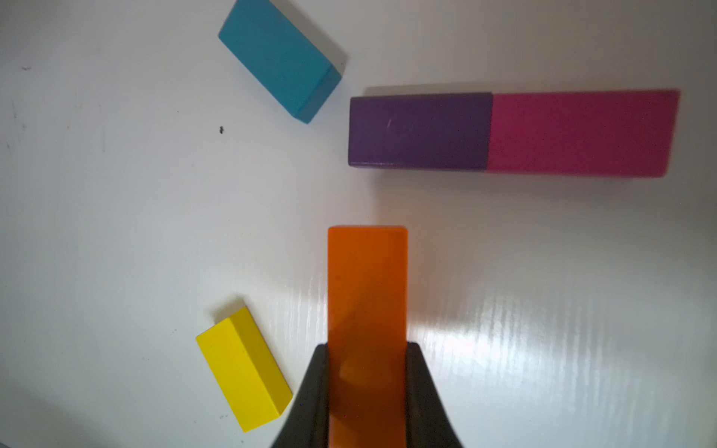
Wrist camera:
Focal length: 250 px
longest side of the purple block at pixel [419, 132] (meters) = 0.060
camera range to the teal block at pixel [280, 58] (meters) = 0.124
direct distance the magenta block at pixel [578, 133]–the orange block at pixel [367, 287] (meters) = 0.098
